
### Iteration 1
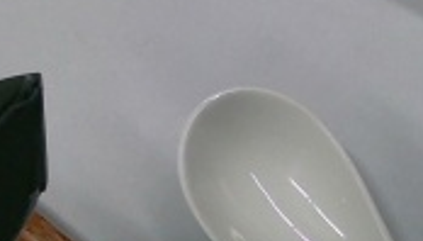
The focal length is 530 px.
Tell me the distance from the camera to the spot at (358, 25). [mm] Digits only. 180
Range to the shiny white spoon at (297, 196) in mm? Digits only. 138

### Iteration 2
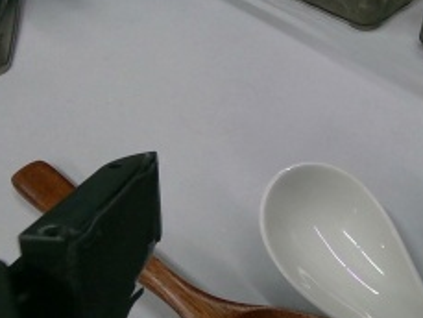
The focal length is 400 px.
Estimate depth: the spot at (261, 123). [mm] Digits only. 186
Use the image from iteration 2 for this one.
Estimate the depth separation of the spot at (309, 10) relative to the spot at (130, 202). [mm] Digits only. 160
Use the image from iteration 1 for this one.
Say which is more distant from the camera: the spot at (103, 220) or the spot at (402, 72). spot at (402, 72)

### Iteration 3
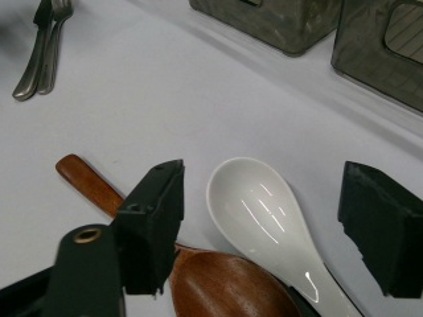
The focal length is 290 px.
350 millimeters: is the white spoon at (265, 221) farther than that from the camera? No
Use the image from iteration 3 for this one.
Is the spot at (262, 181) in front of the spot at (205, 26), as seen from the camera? Yes
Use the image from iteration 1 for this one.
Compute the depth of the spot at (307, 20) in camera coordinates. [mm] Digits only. 183
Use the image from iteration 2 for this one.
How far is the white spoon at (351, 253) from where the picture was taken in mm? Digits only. 130
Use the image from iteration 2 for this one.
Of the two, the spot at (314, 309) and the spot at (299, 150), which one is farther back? spot at (299, 150)
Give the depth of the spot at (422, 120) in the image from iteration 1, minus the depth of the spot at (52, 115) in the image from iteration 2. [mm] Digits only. -64
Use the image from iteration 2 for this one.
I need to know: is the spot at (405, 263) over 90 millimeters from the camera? Yes
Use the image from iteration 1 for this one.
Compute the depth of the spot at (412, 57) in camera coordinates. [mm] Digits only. 170
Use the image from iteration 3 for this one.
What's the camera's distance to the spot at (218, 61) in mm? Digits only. 239
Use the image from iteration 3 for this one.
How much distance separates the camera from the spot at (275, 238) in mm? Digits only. 139
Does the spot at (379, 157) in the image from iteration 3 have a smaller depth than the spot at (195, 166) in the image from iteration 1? No
